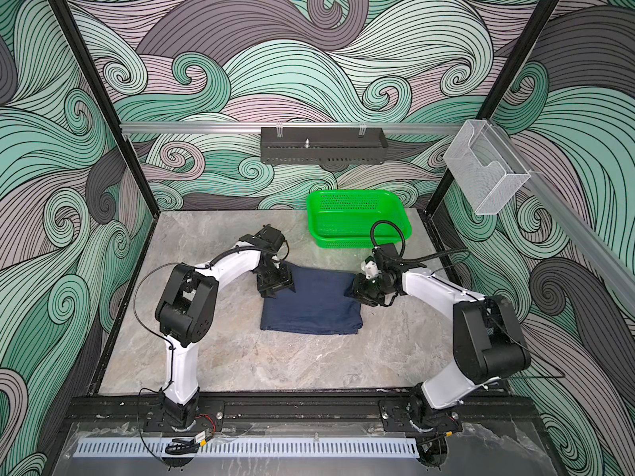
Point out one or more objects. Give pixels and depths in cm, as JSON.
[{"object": "white slotted cable duct", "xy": [383, 447], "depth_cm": 71.2}, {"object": "black base rail", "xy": [300, 413], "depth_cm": 76.2}]
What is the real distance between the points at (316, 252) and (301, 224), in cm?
15.1
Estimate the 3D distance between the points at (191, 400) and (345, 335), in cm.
47.2
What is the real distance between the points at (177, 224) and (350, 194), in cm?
73.5
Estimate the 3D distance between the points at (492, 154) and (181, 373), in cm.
93.9
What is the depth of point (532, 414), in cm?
76.0
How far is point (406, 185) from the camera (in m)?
1.208
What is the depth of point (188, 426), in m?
0.718
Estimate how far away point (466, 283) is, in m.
1.057
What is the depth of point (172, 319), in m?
0.527
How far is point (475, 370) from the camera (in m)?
0.465
